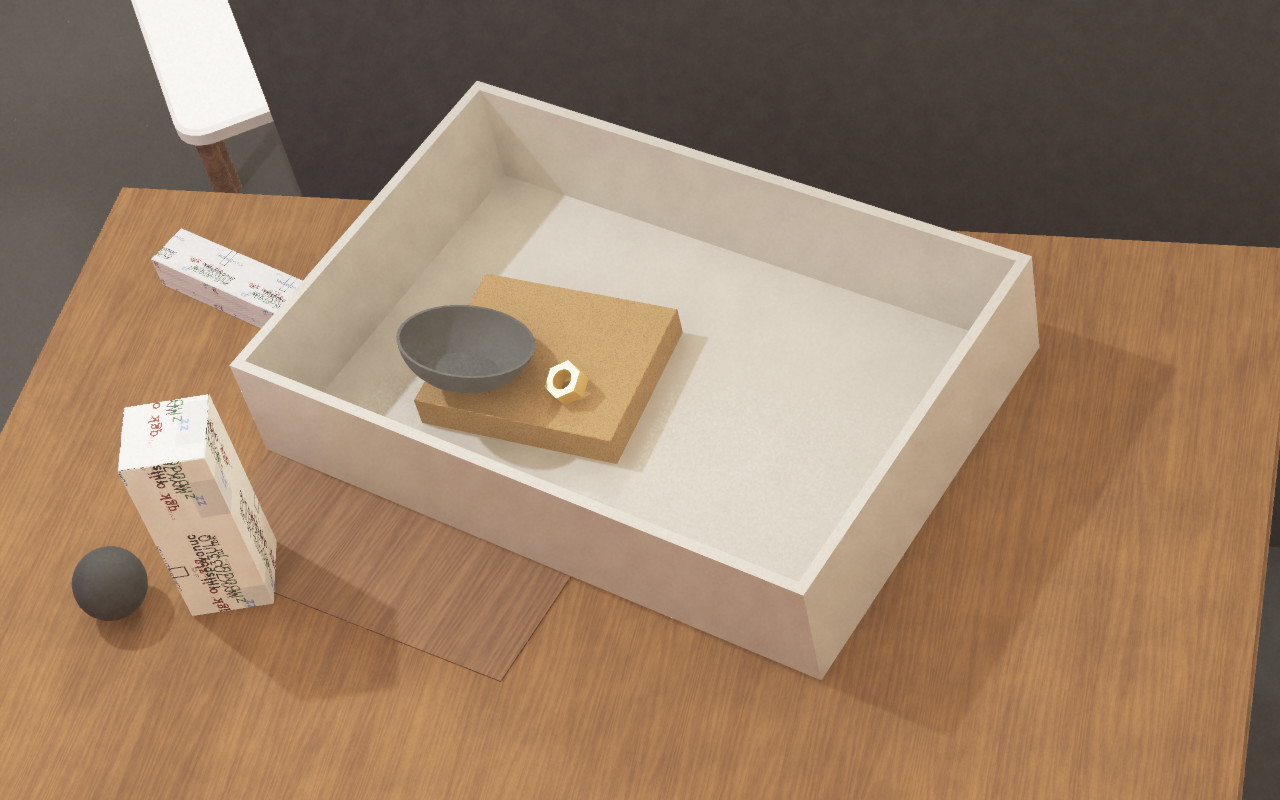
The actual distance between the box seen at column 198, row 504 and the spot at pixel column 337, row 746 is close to 0.24m.
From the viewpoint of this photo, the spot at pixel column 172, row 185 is 4.04m away.
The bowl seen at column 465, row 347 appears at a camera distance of 2.40m.
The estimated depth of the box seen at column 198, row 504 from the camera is 2.19m.
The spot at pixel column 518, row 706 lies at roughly 2.18m from the camera.
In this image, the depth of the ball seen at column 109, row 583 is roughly 2.27m.
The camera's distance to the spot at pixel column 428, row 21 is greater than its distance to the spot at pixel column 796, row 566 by 0.66m.
